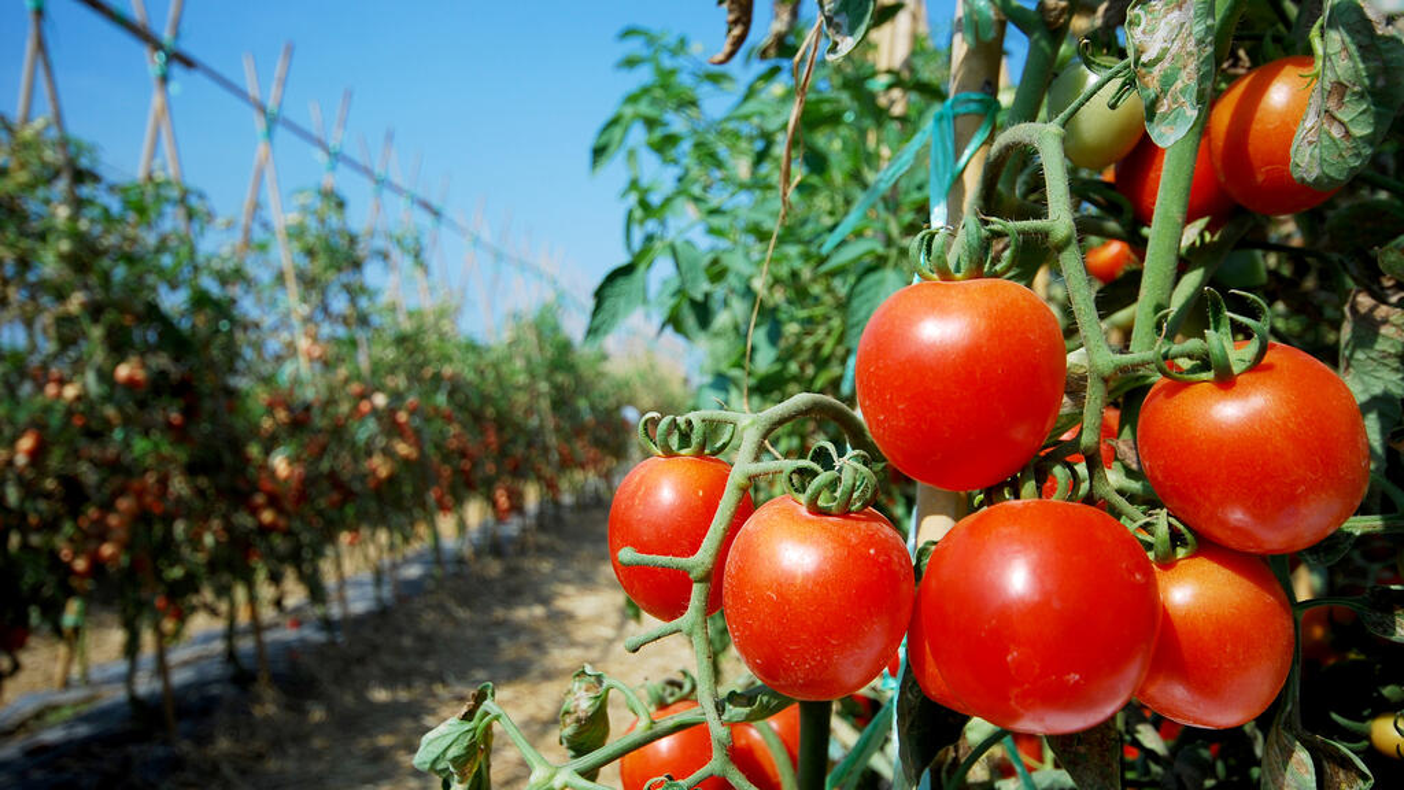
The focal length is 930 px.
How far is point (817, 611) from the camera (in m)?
0.242
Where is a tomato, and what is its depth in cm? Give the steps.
Location: (1039, 616)
Endpoints: (933, 554), (1144, 675)
Apparent size = √((1144 - 933)² + (675 - 554)²) = 243 px
Actual size ≈ 5.9 cm
Distance = focal length × actual size / apparent size = 930 × 5.9 / 243 = 22.6 cm
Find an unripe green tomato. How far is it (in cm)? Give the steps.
Location: (1096, 120)
Endpoints: (1060, 74), (1123, 155)
Apparent size = √((1123 - 1060)² + (155 - 74)²) = 103 px
Actual size ≈ 3.5 cm
Distance = focal length × actual size / apparent size = 930 × 3.5 / 103 = 31.6 cm
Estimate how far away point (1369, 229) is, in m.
0.345
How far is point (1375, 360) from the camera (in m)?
0.315
